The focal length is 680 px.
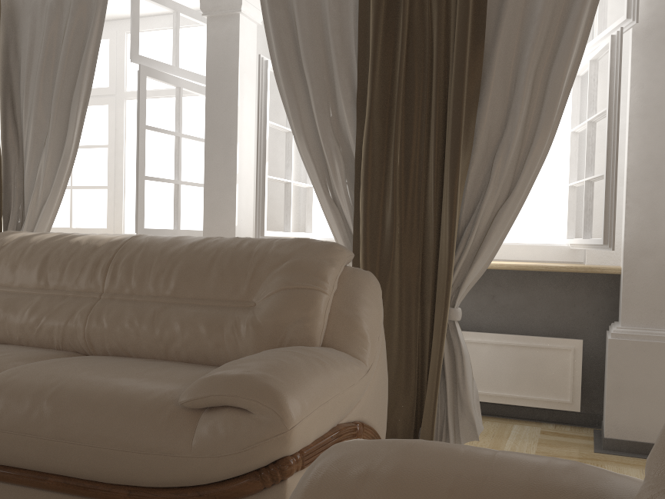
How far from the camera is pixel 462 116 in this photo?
276 cm

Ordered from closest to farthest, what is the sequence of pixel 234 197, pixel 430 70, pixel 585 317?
pixel 430 70, pixel 585 317, pixel 234 197

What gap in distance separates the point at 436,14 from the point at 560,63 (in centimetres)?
54

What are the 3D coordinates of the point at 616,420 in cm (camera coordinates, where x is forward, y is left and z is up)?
(295, -123, -74)

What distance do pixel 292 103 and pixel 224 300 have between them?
1.14m

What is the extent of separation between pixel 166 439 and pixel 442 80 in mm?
1842

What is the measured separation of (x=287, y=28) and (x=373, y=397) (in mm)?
1784

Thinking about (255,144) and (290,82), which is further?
(255,144)

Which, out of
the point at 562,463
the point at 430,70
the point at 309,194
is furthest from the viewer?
the point at 309,194

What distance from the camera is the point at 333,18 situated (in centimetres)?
305

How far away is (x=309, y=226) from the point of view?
13.0 feet

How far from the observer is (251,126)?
12.5 feet

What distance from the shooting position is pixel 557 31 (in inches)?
109

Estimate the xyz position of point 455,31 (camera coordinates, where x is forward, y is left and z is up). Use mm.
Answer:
(2811, -504, 894)

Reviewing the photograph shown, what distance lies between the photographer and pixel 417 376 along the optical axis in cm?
293

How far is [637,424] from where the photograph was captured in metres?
2.92

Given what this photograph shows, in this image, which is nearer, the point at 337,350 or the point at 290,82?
the point at 337,350

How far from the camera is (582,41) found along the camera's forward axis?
2.71m

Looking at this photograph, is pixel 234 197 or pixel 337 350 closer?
pixel 337 350

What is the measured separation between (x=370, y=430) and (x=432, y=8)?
1.74 meters

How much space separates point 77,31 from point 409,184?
78.2 inches

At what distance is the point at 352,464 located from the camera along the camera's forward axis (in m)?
1.07

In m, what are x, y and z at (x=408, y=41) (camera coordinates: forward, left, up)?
(2.88, -0.32, 0.87)
